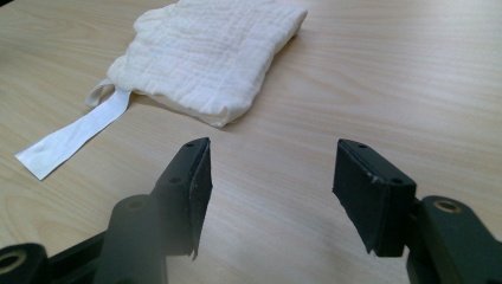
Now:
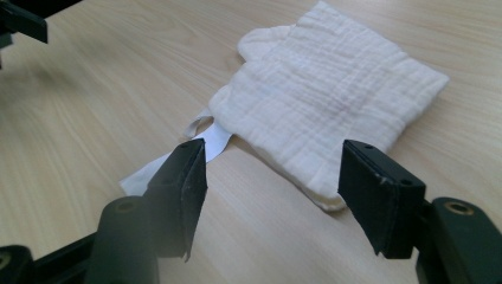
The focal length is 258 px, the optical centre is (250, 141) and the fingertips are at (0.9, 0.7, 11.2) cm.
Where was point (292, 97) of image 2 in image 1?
[183, 50]
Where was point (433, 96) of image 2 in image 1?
[294, 21]
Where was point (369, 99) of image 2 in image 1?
[246, 35]
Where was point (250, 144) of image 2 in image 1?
[148, 95]
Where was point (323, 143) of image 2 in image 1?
[214, 78]
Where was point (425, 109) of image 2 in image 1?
[290, 32]
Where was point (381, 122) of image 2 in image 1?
[255, 47]
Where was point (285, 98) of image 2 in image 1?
[177, 52]
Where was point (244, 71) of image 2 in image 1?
[137, 40]
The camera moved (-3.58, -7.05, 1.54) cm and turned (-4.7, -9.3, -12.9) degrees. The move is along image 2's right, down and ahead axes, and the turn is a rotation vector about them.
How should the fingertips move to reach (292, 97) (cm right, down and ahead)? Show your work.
Match in image 1: (183, 50)
Lens distortion: small
Without the rotation = (183, 50) rotated by (4.7, 9.3, 12.9) degrees = (249, 20)
Shift in y = 20 - 97 = -77 px
Pixels from centre = 20 - 141 = -121 px
Depth = (focal length * move down - pixels from centre * move ahead) / shift = (258 * (-7.05) - (-121) * 1.54) / (-77) = (-1818.9 - (-186.34)) / (-77) = -1632.56 / (-77) = 21.2 cm
Right of the camera = (x - centre x) * depth / focal length = (292 - 250) * 21.2 / 258 = 3.5 cm
Down from the camera = (y - centre y) * depth / focal length = (97 - 141) * 21.2 / 258 = -3.6 cm
From the fingertips = (right, down, depth) - fingertips = (3.5, -3.6, 21.2) - (0.9, 0.7, 11.2) = (2.6, -4.3, 10.0) cm
Between the fingers? no
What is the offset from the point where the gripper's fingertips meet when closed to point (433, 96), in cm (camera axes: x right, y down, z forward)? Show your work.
Match in image 1: (294, 21)
Lens distortion: small
Without the rotation = (294, 21) rotated by (4.7, 9.3, 12.9) degrees = (373, 6)
Shift in y = 6 - 96 = -90 px
Pixels from centre = 6 - 141 = -135 px
Depth = (focal length * move down - pixels from centre * move ahead) / shift = (258 * (-7.05) - (-135) * 1.54) / (-90) = (-1818.9 - (-207.9)) / (-90) = -1611 / (-90) = 17.9 cm
Right of the camera ~ 12.9 cm
Down from the camera ~ -3.2 cm
From the fingertips = (right, down, depth) - fingertips = (12.9, -3.2, 17.9) - (0.9, 0.7, 11.2) = (12.0, -3.9, 6.7) cm
Between the fingers? no
